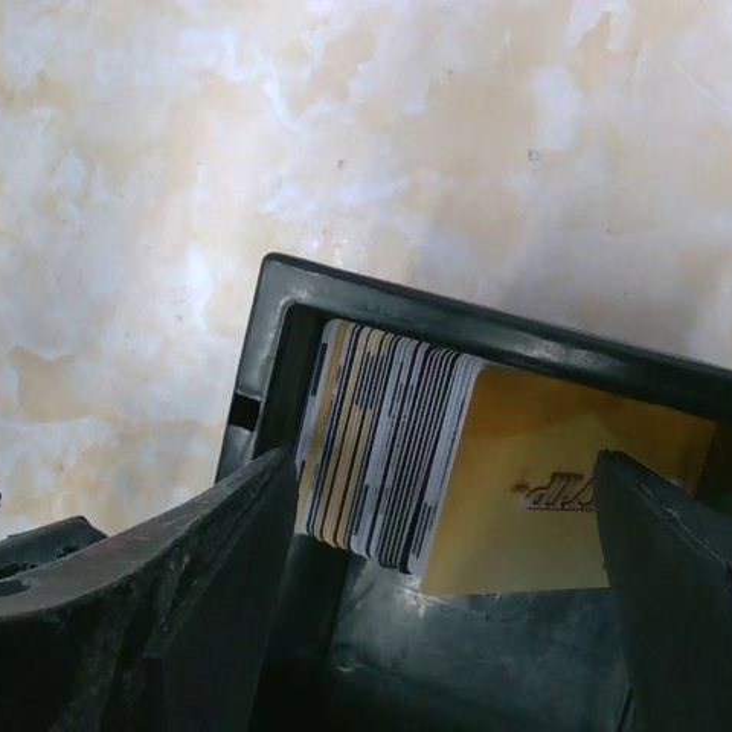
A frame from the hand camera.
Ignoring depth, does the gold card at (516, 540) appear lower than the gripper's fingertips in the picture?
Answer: Yes.
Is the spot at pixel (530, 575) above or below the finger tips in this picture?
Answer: In the picture, the spot at pixel (530, 575) is below the finger tips.
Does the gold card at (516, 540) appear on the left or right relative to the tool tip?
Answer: I'm going with right.
